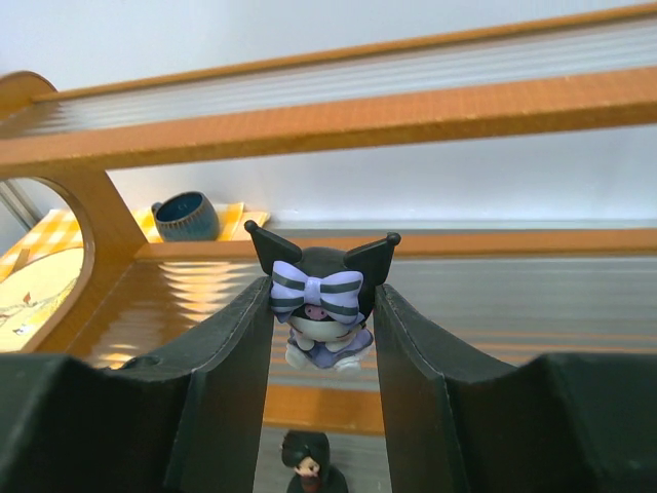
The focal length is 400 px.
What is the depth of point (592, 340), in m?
0.231
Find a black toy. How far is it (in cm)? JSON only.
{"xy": [322, 292], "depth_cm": 12.6}
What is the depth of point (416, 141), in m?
0.135
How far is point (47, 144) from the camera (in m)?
0.177
